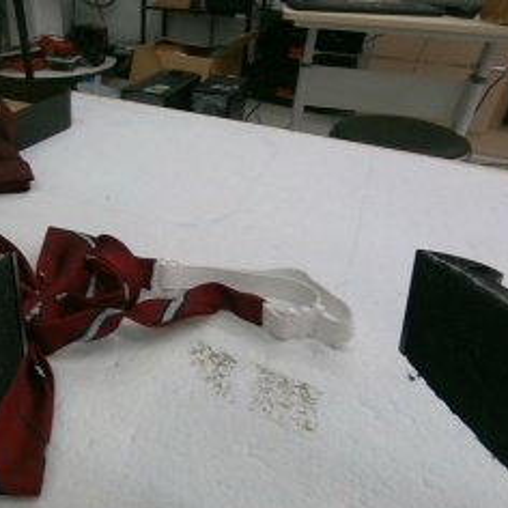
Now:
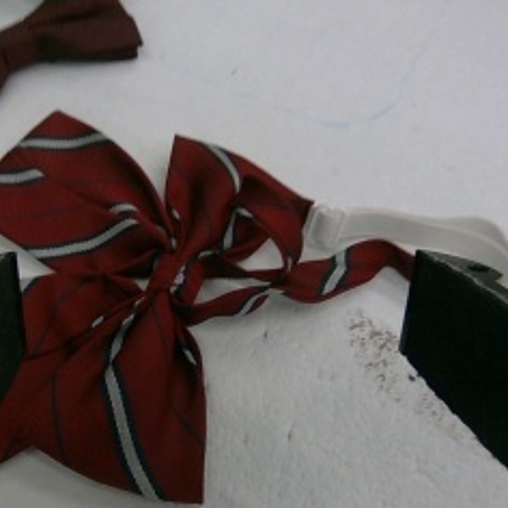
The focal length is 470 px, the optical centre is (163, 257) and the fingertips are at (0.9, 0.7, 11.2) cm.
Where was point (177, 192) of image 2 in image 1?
[45, 261]
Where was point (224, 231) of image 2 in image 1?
[86, 288]
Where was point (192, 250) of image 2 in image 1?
[50, 294]
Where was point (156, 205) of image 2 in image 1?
[27, 272]
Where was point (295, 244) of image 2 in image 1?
[139, 281]
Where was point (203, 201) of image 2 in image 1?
[65, 265]
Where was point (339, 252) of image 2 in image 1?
[179, 294]
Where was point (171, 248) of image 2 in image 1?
[34, 295]
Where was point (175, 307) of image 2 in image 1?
[31, 334]
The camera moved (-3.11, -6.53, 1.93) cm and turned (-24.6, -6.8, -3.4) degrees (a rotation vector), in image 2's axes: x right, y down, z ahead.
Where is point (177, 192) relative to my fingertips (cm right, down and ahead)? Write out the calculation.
Same point in image 1: (45, 261)
Lens distortion: small
Without the rotation = (45, 261) rotated by (24.6, 6.8, 3.4) degrees = (101, 43)
Parallax in y = 43 - 192 = -149 px
Pixels from centre = 43 - 257 = -214 px
Depth = (focal length × move down - pixels from centre × move ahead) / parallax = (470 × (-6.53) - (-214) × 1.93) / (-149) = (-3069.1 - (-413.02)) / (-149) = -2656.08 / (-149) = 17.8 cm
Right of the camera = (x - centre x) × depth / focal length = (177 - 163) × 17.8 / 470 = 0.5 cm
Down from the camera = (y - centre y) × depth / focal length = (192 - 257) × 17.8 / 470 = -2.5 cm
From the fingertips = (right, down, depth) - fingertips = (0.5, -2.5, 17.8) - (0.9, 0.7, 11.2) = (-0.4, -3.2, 6.6) cm
Would closing now pinch that exact spot? no
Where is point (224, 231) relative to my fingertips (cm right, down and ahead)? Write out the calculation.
Same point in image 1: (86, 288)
Lens distortion: small
Without the rotation = (86, 288) rotated by (24.6, 6.8, 3.4) degrees = (144, 76)
Parallax in y = 76 - 231 = -155 px
Pixels from centre = 76 - 257 = -181 px
Depth = (focal length × move down - pixels from centre × move ahead) / parallax = (470 × (-6.53) - (-181) × 1.93) / (-155) = (-3069.1 - (-349.33)) / (-155) = -2719.77 / (-155) = 17.5 cm
Right of the camera = (x - centre x) × depth / focal length = (224 - 163) × 17.5 / 470 = 2.3 cm
Down from the camera = (y - centre y) × depth / focal length = (231 - 257) × 17.5 / 470 = -1.0 cm
From the fingertips = (right, down, depth) - fingertips = (2.3, -1.0, 17.5) - (0.9, 0.7, 11.2) = (1.4, -1.7, 6.3) cm
Would closing now pinch that exact spot? no
